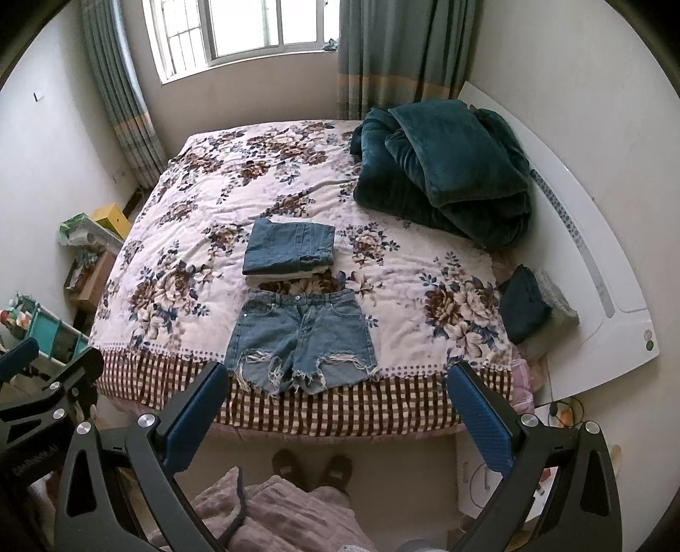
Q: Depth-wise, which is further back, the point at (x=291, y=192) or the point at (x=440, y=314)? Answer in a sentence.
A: The point at (x=291, y=192) is further away.
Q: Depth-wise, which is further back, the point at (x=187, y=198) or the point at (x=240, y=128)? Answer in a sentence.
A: The point at (x=240, y=128) is further away.
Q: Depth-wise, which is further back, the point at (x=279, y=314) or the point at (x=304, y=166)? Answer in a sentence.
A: The point at (x=304, y=166) is further away.
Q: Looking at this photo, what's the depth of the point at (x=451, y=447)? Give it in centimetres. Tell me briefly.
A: Looks like 69.0 centimeters.
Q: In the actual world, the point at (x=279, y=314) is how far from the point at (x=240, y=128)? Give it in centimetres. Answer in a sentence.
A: I get 79.2 centimeters.
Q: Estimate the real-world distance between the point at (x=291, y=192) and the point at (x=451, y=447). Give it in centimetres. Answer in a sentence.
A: I'd say 90.8 centimeters.
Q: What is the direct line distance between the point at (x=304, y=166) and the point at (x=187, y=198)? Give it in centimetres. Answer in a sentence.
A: I'd say 34.8 centimeters.
